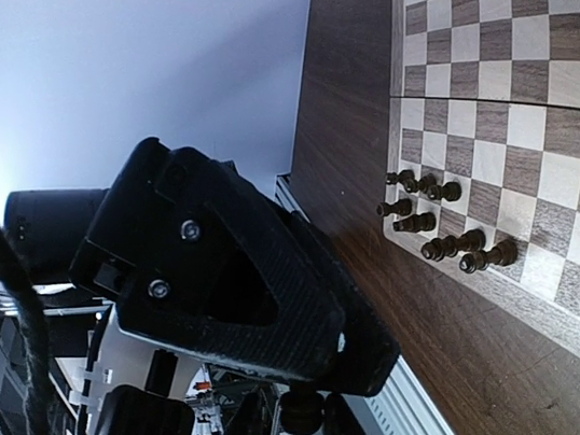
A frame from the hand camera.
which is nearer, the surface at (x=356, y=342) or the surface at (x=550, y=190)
surface at (x=356, y=342)
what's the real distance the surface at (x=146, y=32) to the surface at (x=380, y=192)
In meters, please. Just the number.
0.455
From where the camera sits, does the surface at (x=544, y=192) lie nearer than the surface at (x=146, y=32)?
yes
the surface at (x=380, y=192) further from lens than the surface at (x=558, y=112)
yes
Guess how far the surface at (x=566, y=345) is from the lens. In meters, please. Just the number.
0.175
